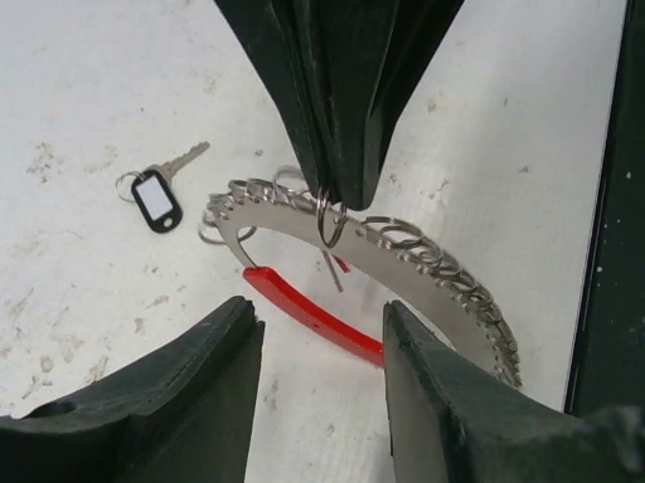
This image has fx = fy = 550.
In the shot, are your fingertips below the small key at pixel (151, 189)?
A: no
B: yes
B: yes
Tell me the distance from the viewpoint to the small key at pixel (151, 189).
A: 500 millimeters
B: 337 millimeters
B: 337 millimeters
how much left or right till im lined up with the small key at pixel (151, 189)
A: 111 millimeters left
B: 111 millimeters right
A: 111 millimeters left
